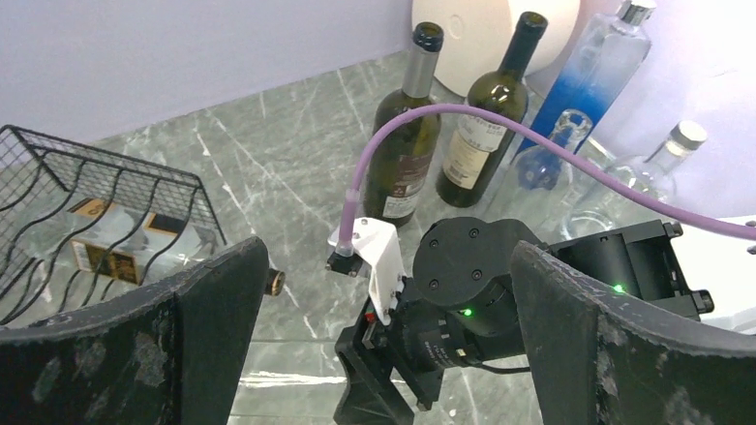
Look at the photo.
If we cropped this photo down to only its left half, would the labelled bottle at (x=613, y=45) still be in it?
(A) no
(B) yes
A
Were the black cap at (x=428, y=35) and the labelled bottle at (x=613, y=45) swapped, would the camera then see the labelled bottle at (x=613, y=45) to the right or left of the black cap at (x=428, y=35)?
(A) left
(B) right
A
